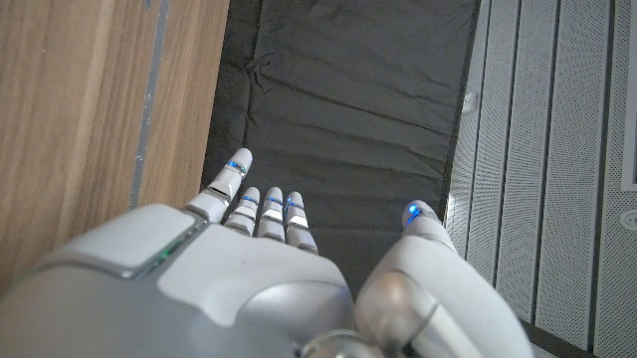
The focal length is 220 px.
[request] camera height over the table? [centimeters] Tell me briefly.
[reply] The camera is at 13.6 cm.
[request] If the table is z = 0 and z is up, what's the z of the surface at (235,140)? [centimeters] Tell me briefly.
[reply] It's 4.4 cm up.
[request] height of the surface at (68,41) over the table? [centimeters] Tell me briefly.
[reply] Its height is 0.0 cm.
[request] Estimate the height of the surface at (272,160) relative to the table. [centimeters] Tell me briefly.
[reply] Its height is 15.0 cm.
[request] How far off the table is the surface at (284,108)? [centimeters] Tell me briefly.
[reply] It's 16.4 cm up.
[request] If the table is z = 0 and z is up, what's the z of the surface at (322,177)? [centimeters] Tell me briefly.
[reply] Its height is 31.2 cm.
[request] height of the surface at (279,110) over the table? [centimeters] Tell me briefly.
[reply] It's 15.1 cm up.
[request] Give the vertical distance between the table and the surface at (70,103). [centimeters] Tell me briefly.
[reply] It's 0.0 cm up.
